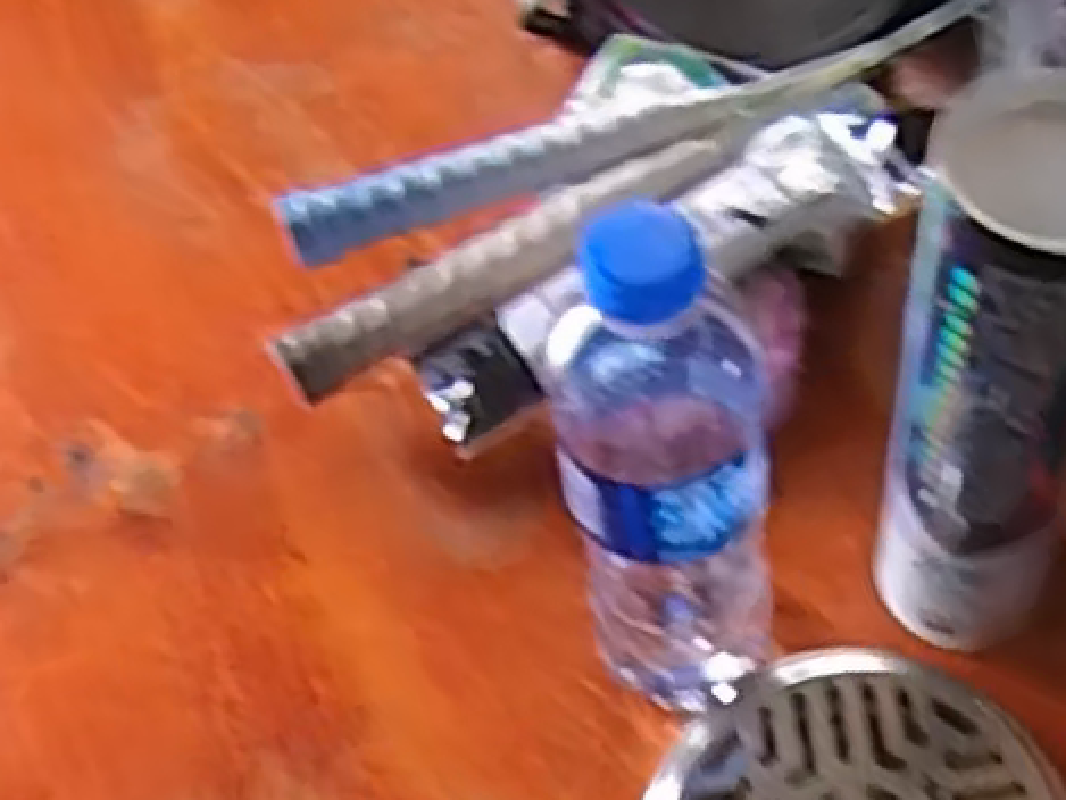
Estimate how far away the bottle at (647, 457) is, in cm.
46.0
